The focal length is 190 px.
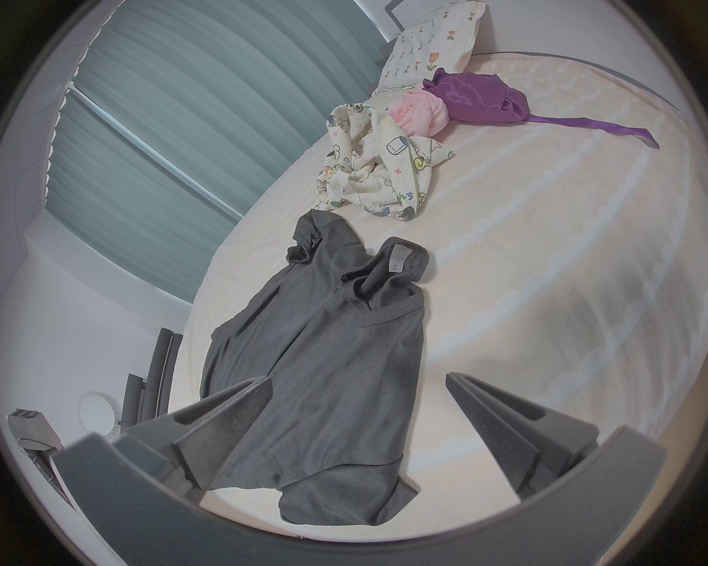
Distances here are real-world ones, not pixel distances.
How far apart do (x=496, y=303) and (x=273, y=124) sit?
1.632 m

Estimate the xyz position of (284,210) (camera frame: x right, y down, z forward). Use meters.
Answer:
(-0.229, -0.239, 0.588)

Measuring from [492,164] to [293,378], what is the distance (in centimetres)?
37.5

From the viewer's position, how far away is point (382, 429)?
0.132m

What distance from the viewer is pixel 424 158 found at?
216 millimetres

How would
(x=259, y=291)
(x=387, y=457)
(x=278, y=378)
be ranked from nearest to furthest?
1. (x=387, y=457)
2. (x=278, y=378)
3. (x=259, y=291)

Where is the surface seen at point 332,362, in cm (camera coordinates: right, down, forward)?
(-2.2, 8.5, 19.6)

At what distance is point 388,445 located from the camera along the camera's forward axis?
0.399ft

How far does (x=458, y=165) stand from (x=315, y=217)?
0.812 ft

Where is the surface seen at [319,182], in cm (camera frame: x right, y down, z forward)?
(-7.3, -22.1, 38.8)

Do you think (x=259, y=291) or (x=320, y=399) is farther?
(x=259, y=291)

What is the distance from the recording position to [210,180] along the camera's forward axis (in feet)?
3.932

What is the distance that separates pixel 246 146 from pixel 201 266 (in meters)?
1.362

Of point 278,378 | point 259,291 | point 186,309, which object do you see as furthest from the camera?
point 186,309

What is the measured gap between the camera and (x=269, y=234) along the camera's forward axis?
560mm

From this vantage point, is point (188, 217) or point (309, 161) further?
point (188, 217)

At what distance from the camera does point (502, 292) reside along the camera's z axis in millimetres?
133

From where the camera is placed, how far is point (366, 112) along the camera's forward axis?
23.1 cm

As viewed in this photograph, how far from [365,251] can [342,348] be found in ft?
0.409

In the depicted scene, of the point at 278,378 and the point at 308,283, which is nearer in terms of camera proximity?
the point at 278,378

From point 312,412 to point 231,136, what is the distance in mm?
1702

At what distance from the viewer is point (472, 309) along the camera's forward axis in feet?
0.471

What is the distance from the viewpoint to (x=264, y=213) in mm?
782
